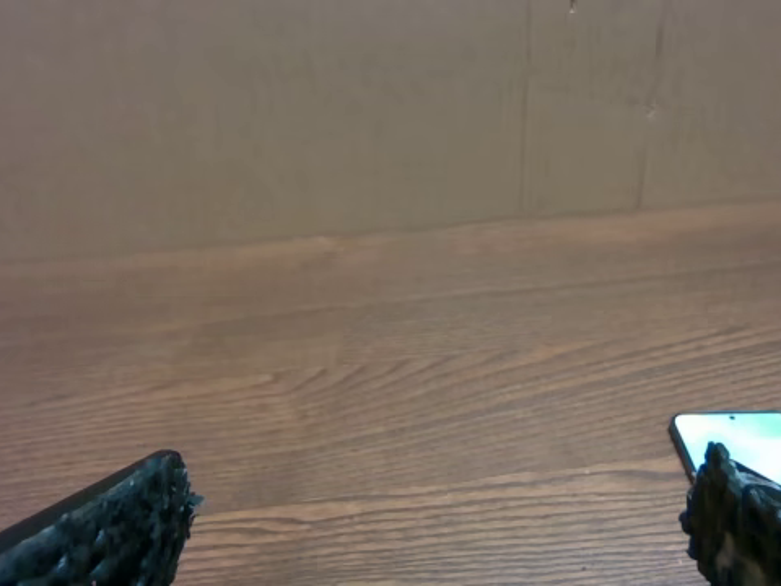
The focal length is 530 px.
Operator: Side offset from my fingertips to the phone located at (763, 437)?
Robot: 0.186 m right, roughly.
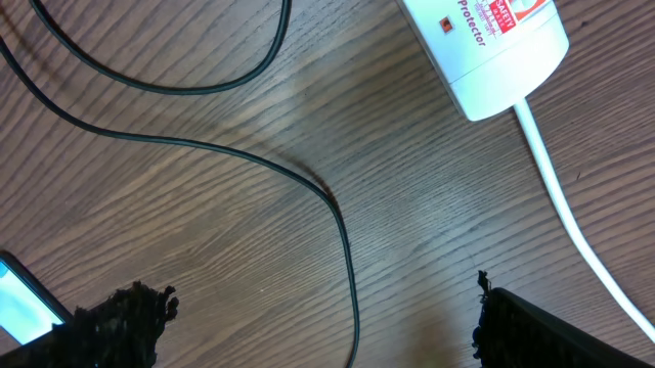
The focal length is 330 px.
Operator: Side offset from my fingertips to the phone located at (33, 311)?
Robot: 0.289 m left, roughly.
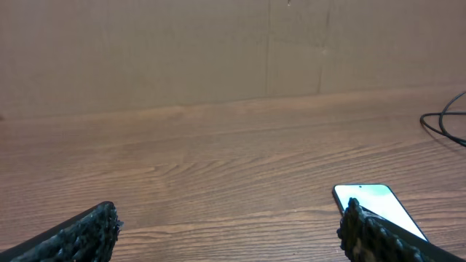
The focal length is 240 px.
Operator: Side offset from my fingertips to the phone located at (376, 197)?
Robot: 0.186 m right, roughly.
